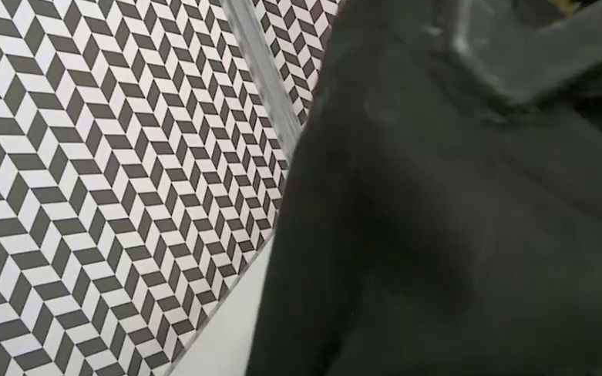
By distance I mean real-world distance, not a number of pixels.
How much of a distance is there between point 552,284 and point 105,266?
62.4 cm

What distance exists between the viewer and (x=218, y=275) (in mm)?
780

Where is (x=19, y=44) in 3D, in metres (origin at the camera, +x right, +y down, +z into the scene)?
(-0.291, -0.140, 0.524)

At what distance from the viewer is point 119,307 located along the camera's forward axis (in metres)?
0.65

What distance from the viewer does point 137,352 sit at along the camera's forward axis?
2.204 feet

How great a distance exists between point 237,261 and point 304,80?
28.0cm

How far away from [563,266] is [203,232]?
710mm

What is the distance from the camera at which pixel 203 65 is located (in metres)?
0.74

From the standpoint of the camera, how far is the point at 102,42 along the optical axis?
1.974ft

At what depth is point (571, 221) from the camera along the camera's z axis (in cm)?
7.0

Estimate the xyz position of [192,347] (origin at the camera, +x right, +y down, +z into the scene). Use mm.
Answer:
(-132, 179, 667)

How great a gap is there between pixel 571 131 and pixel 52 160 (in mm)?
577

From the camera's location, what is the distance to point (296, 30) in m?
0.76

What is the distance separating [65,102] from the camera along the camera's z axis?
57.0 centimetres

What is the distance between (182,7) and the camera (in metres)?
0.70

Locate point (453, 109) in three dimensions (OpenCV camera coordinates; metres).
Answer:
(0.023, -0.011, 0.076)
